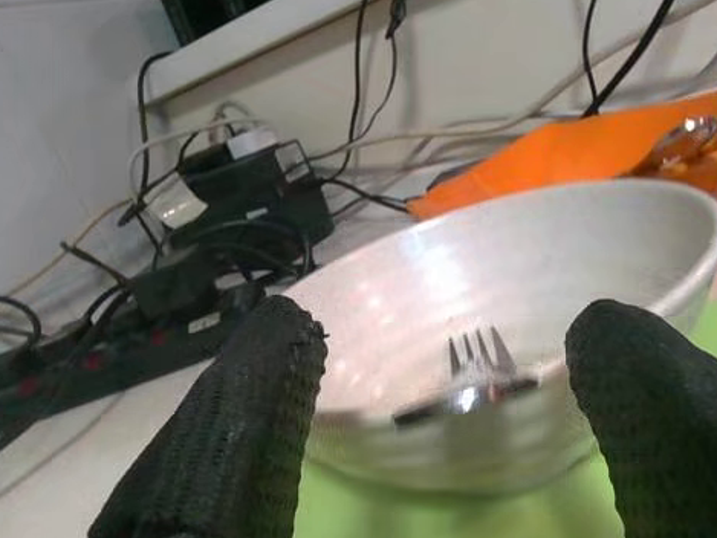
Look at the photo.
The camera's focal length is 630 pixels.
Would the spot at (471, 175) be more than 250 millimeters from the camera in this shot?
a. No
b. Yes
b.
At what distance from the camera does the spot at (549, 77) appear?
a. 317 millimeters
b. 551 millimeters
b.
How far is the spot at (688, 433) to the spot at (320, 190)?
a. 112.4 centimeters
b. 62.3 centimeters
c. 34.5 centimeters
b.
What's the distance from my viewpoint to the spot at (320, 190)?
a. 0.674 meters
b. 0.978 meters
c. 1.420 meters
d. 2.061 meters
a.
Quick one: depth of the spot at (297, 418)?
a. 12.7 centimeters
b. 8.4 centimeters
b.
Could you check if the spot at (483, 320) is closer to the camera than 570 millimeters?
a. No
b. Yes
b.
